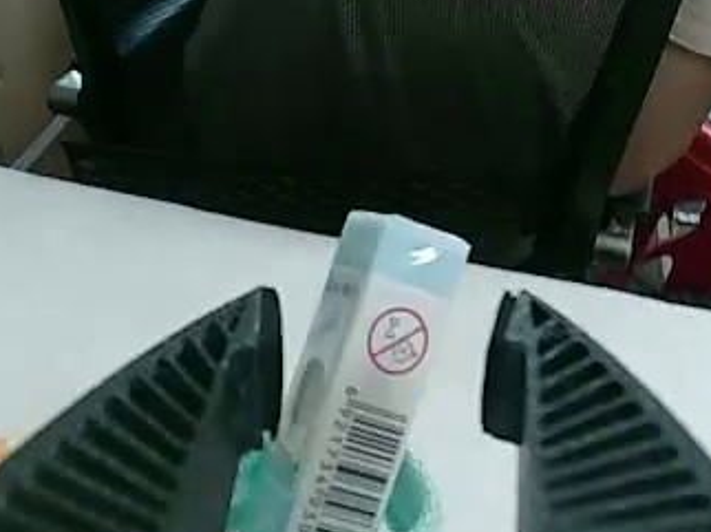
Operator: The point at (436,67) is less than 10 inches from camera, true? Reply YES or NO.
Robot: NO
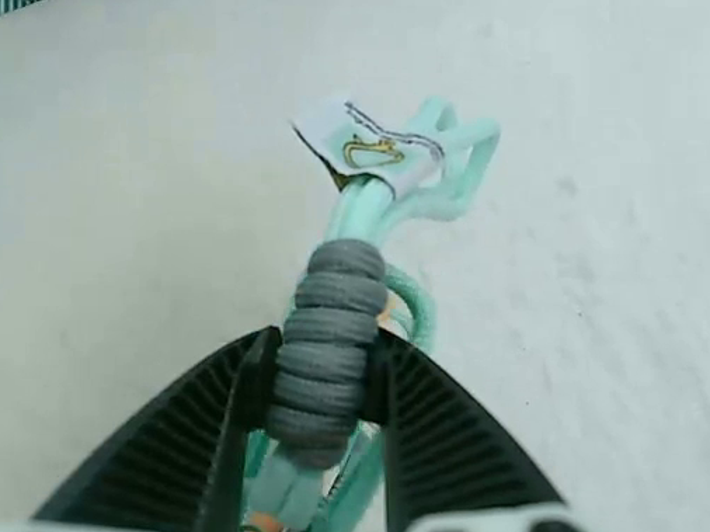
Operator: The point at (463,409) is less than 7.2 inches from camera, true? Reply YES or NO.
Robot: YES
